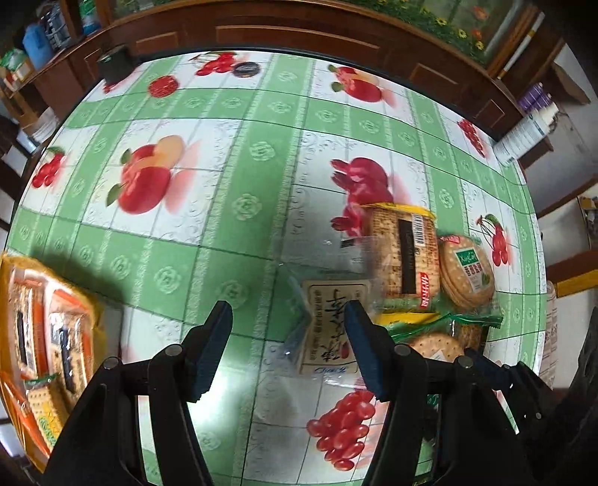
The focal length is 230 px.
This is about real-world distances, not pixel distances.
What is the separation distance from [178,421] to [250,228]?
0.145 metres

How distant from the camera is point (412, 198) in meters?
0.198

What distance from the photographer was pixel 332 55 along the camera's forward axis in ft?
0.834

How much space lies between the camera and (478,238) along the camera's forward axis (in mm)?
197

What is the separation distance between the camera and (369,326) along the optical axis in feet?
0.289

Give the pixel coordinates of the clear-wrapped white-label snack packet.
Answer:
[331, 329]

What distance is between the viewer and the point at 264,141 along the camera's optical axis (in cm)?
19.9

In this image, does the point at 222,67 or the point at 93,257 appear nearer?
the point at 93,257

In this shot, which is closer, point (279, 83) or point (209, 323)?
point (209, 323)

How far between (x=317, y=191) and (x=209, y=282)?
0.113 m

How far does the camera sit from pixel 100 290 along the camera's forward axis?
146mm

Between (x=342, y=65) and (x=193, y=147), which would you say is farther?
(x=342, y=65)

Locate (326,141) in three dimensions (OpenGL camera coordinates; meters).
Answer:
(0.037, 0.100, -0.206)

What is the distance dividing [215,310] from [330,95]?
25.8 cm

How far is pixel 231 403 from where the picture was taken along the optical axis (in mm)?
134

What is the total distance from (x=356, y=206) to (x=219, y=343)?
15.2 cm

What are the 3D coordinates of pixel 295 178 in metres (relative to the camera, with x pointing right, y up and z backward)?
(0.007, 0.056, -0.190)

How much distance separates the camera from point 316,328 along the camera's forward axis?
0.388 feet
